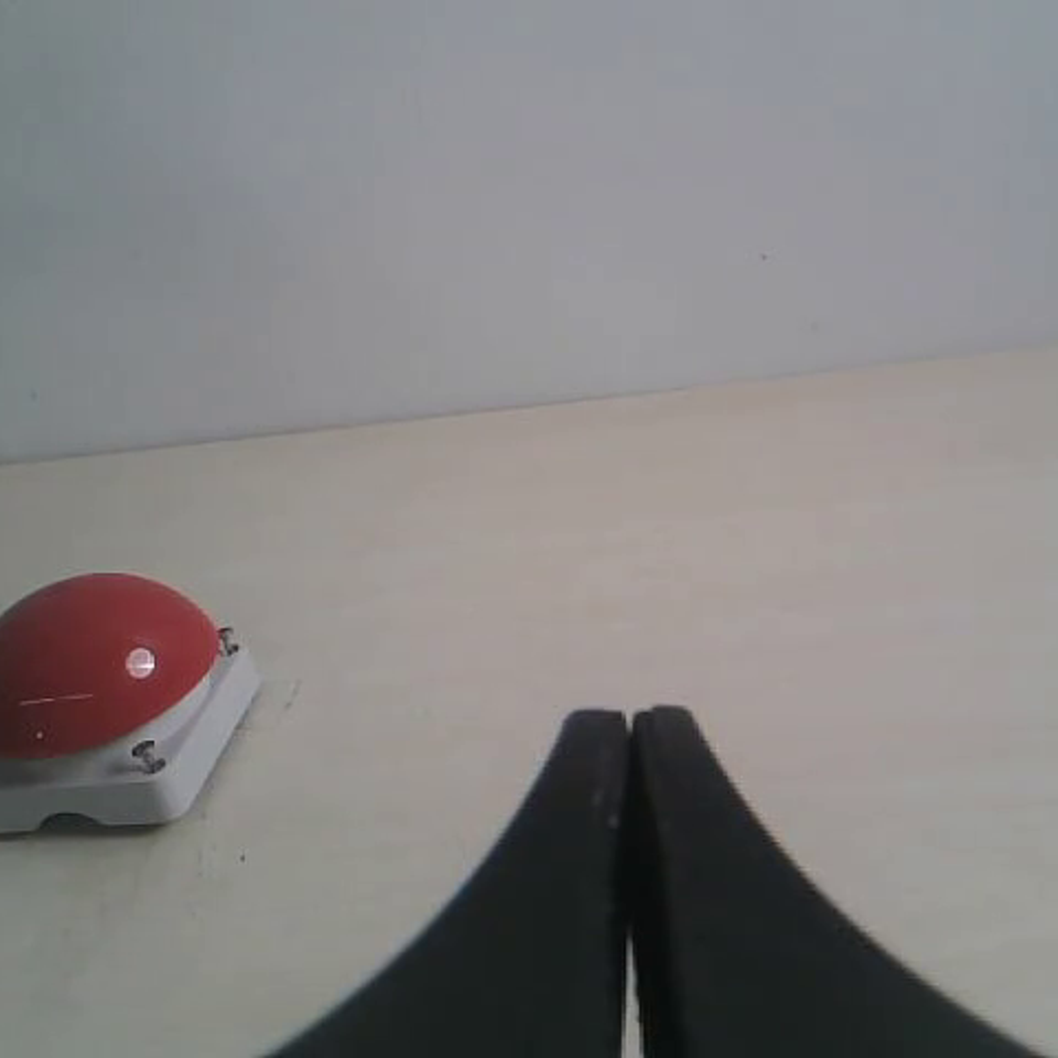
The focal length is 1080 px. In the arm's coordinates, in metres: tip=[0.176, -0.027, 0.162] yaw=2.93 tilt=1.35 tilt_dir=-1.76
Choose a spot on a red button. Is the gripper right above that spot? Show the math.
Red button: at (89, 664)
Where the gripper would land: below the image
Gap right in the image: about -0.201 m
Gap up in the image: about 0.209 m
Image right, in the arm's axes = (cos(yaw), sin(yaw)) = (cos(2.93), sin(2.93)) = (-0.978, 0.210)
Image up, in the arm's axes = (-sin(yaw), cos(yaw)) = (-0.210, -0.978)
Move = gap right * image right + gap up * image up = -0.201 * (-0.978, 0.210) + 0.209 * (-0.210, -0.978) = (0.153, -0.247) m
Goal = tip + move = (0.176, -0.027) + (0.153, -0.247) = (0.329, -0.274) m
Length of the move = sqrt(0.153^2 + (-0.247)^2) = 0.291 m
Lined up (within 0.02 m)? 0.291 >= 0.02, so no
